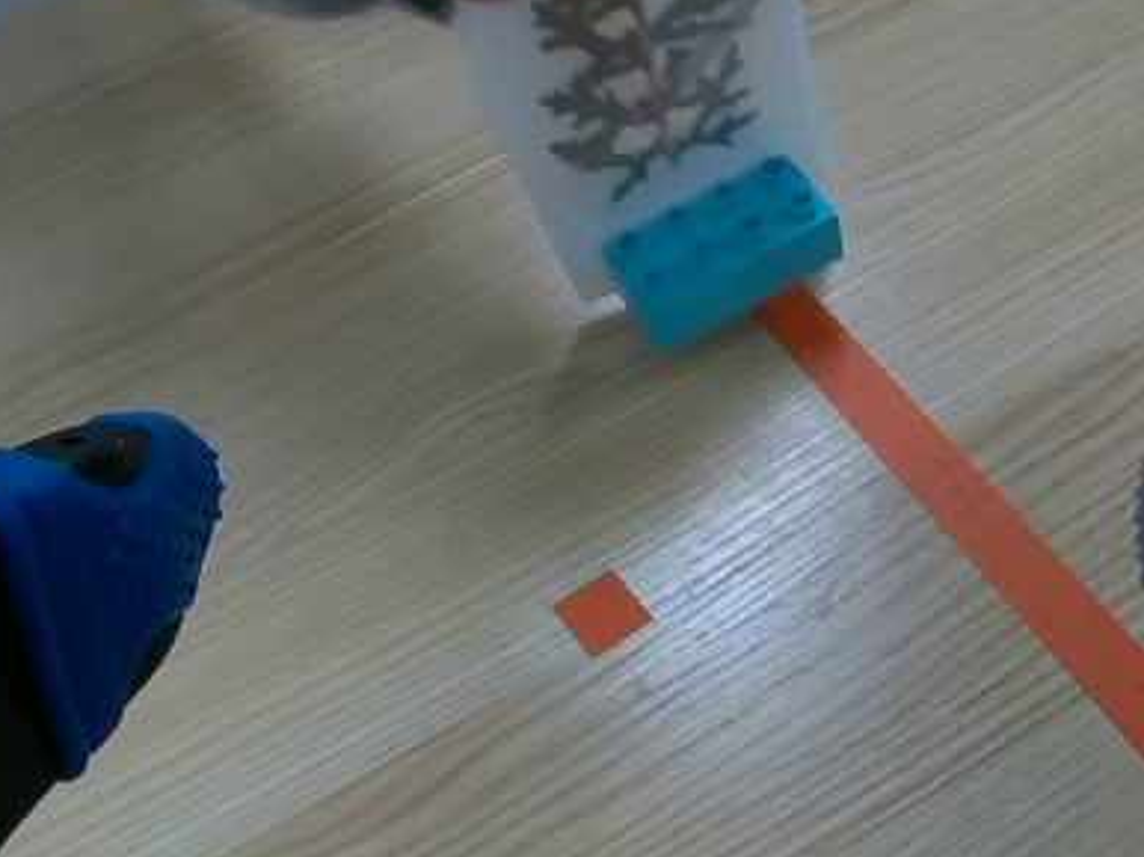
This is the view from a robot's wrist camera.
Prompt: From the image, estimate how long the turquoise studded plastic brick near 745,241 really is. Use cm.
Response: 6.5 cm

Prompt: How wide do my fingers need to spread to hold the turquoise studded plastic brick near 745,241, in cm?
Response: 3.7 cm

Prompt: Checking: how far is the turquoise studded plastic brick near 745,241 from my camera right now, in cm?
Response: 34.5 cm

